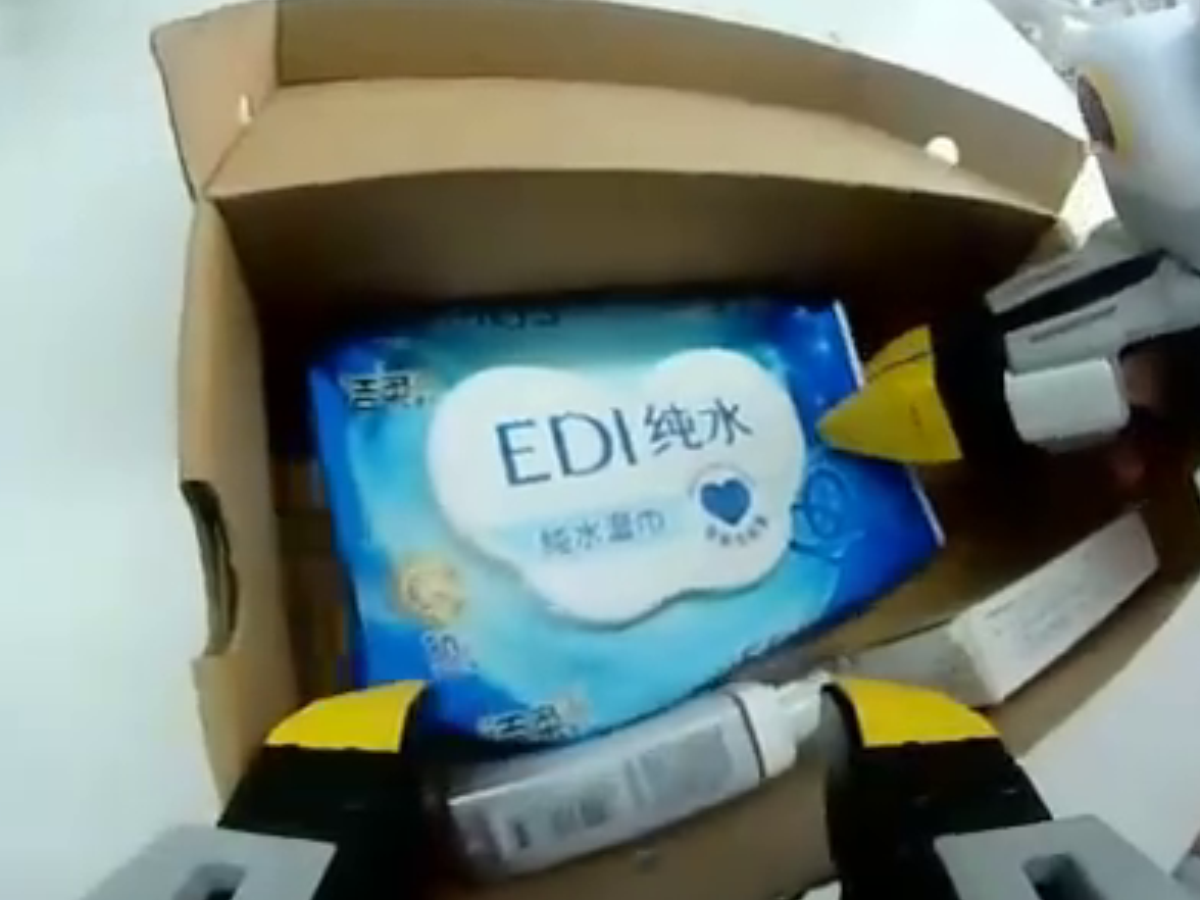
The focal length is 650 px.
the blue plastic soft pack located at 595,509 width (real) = 0.110 m.
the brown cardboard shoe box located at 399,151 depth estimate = 0.137 m.
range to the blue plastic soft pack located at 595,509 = 0.160 m.
